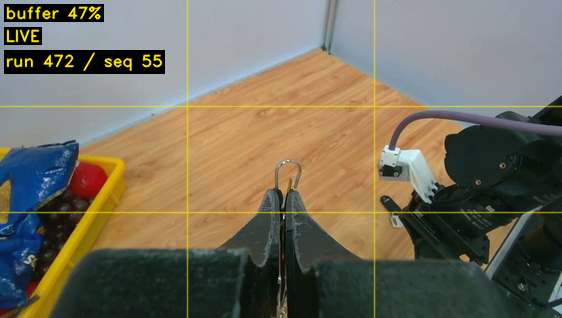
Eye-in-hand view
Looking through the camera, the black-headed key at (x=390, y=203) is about 545 millimetres away.
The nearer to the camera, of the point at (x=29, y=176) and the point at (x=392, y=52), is the point at (x=29, y=176).
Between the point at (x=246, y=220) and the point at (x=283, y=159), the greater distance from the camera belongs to the point at (x=283, y=159).
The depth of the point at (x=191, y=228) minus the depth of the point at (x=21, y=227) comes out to 115 millimetres.
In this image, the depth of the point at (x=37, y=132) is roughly 568 millimetres.
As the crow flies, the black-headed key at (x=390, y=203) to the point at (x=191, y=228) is 369 millimetres.
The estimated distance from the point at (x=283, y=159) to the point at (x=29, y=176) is 419 millimetres.
